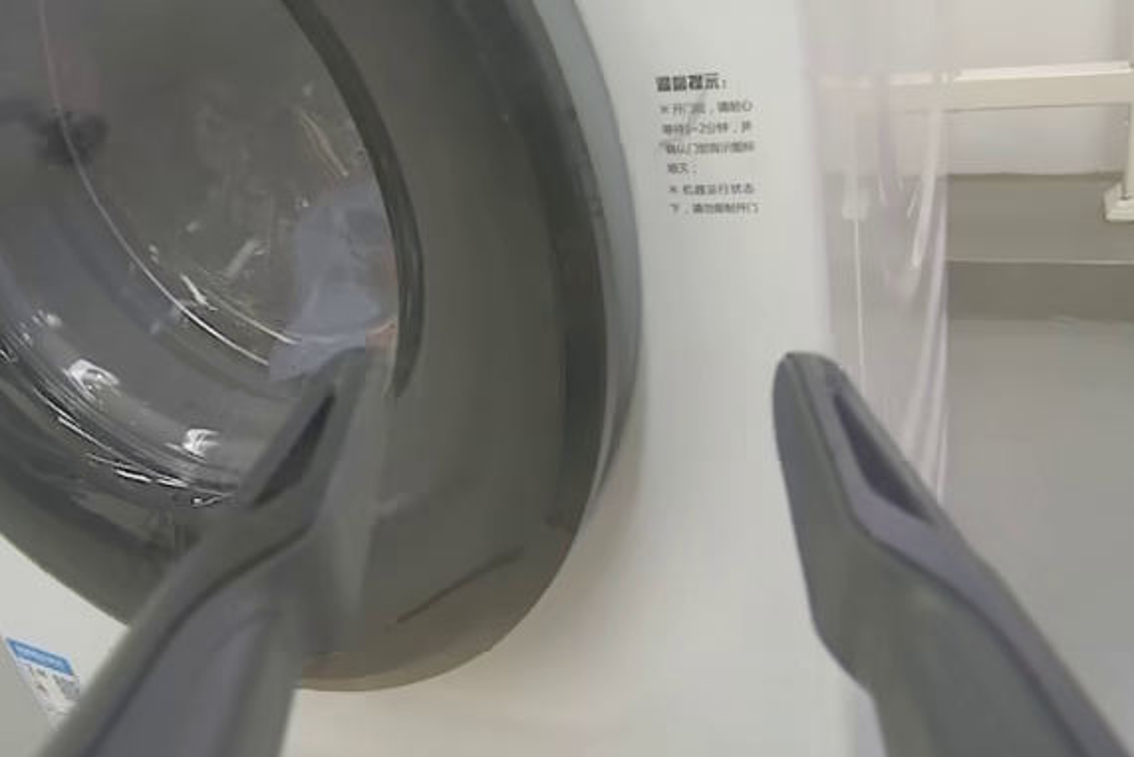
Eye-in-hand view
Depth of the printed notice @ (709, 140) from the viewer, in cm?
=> About 30.3 cm from the camera.
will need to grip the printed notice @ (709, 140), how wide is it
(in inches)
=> 1.2 in or so.
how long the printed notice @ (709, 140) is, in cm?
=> Estimated 4.6 cm.
